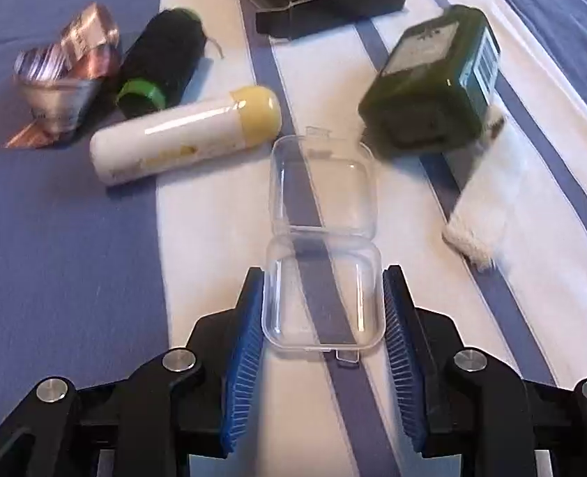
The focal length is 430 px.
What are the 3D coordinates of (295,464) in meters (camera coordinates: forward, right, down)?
(0.100, 0.000, 0.058)

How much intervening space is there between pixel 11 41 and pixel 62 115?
0.314 ft

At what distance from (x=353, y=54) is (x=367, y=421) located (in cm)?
14.9

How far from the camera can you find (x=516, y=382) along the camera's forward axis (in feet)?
0.233

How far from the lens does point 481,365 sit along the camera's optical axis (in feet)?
0.249

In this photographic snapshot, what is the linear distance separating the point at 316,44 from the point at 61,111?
0.374 ft

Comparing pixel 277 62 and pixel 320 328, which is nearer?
pixel 320 328

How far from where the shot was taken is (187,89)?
0.163 m

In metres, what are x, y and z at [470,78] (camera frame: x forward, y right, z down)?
(0.123, 0.057, -0.050)

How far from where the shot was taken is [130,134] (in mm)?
130

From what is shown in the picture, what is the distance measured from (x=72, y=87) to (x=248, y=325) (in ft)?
0.362

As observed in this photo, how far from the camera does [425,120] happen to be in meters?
0.129

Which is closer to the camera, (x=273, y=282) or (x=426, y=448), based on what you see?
(x=426, y=448)

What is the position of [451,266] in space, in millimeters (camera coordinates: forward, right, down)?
(128, 49, 10)

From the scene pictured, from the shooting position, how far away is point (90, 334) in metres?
0.115

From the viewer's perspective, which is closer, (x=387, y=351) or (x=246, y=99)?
(x=387, y=351)

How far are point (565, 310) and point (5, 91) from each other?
24.4cm

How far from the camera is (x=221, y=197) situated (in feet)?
0.457

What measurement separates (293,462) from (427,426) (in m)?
0.046

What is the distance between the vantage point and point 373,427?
0.105 metres

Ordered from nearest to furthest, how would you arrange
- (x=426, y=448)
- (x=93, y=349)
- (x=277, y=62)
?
(x=426, y=448) < (x=93, y=349) < (x=277, y=62)

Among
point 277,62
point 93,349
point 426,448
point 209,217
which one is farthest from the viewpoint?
point 277,62

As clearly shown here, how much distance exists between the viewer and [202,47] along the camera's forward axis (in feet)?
0.522
